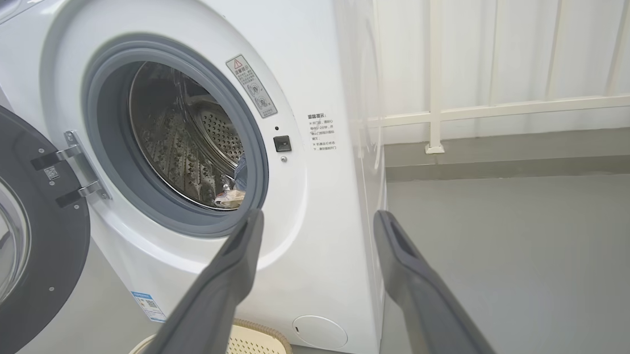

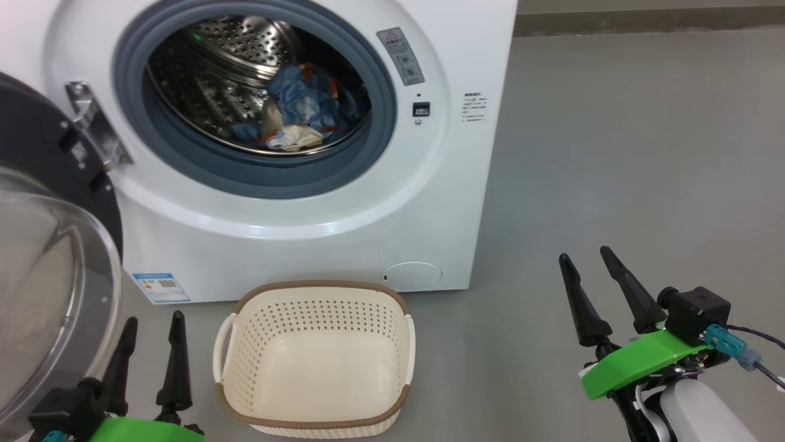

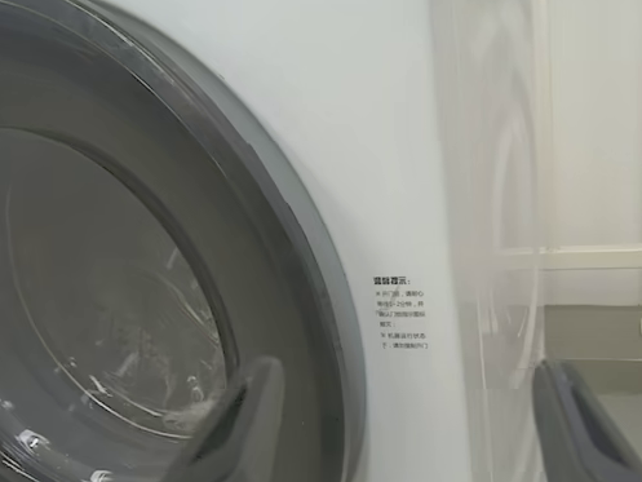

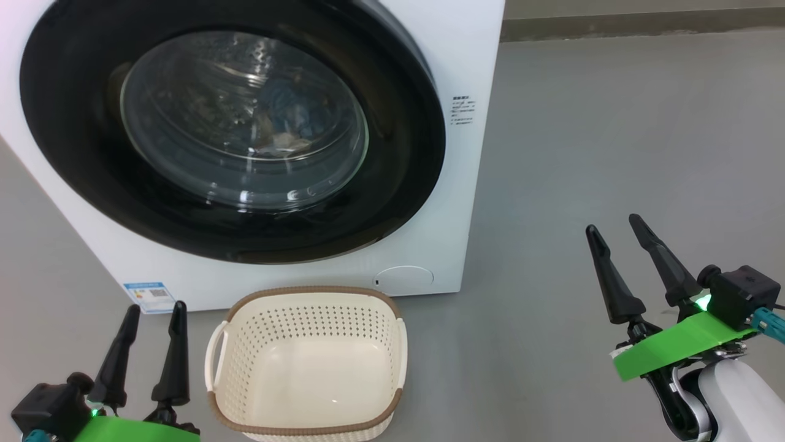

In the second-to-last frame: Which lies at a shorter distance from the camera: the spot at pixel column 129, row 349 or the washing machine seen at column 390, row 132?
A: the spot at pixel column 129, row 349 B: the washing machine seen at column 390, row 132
B
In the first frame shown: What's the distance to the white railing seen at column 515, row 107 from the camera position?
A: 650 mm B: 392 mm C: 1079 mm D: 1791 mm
C
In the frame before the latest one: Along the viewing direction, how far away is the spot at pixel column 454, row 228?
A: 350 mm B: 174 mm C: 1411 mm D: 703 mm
A
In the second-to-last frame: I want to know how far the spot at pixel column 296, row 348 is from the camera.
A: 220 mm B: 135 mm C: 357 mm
C
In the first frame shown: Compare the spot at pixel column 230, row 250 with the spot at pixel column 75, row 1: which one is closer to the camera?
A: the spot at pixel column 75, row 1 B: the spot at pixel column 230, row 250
B
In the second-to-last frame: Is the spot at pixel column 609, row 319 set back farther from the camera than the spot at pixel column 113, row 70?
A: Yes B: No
A
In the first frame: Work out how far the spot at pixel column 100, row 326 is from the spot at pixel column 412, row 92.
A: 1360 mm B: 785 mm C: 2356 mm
A
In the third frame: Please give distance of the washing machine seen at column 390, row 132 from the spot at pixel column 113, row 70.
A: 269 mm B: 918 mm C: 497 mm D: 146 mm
D
